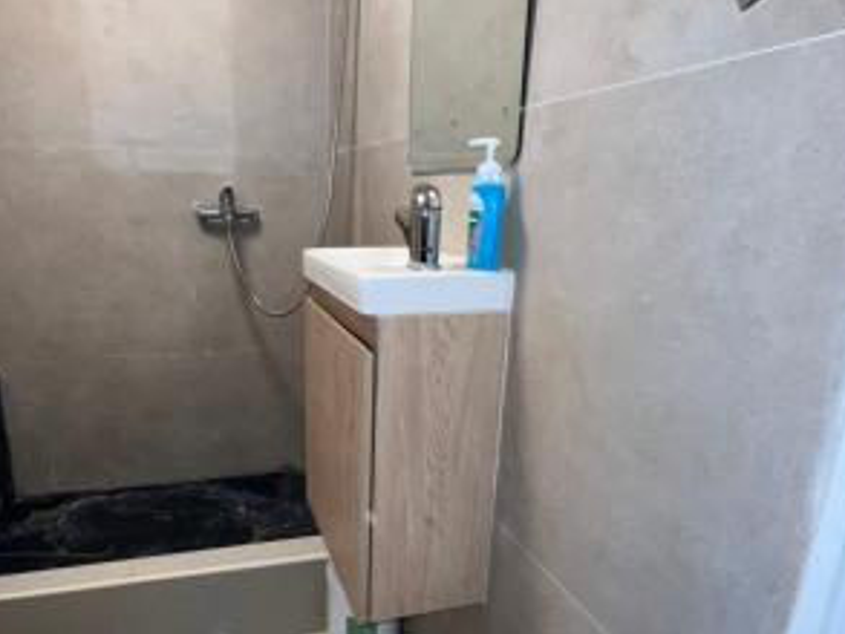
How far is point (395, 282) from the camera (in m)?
0.909
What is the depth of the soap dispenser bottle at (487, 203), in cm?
91.9
